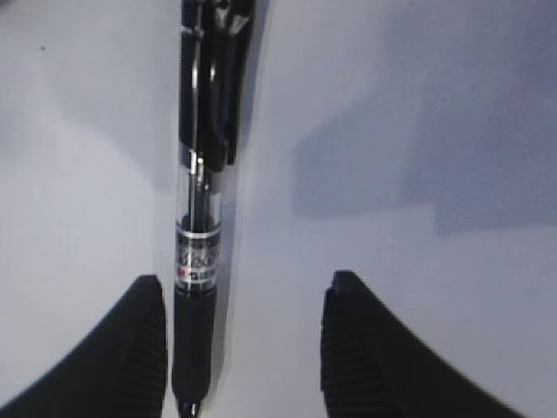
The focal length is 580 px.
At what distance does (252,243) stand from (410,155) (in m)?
0.05

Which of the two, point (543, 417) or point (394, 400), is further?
point (543, 417)

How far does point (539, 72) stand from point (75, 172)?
116 millimetres

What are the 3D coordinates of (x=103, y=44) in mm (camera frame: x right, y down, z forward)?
(-42, -40, 137)

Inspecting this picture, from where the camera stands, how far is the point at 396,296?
0.528 feet

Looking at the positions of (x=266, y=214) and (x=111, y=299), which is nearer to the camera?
(x=266, y=214)

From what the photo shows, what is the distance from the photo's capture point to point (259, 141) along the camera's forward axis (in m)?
0.14

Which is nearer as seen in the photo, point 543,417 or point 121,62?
point 121,62

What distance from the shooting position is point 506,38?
0.414 feet

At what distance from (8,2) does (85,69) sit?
0.02 meters

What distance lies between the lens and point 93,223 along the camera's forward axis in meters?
0.16

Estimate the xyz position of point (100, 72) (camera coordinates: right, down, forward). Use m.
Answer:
(-0.044, -0.034, 0.140)

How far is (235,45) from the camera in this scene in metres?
0.13

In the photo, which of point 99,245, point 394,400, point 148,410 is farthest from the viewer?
point 99,245

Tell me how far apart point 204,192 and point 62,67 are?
0.05 meters

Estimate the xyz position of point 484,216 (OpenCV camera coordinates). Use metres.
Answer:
(0.050, 0.002, 0.146)

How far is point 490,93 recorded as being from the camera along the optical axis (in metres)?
0.13

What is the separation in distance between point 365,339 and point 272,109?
66mm

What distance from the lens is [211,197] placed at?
0.14 m

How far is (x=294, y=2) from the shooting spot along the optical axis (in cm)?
12.8

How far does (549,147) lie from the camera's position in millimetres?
136

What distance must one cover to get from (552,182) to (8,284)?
15.3 centimetres

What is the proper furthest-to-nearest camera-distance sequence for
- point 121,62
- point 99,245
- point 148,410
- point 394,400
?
point 99,245, point 121,62, point 148,410, point 394,400
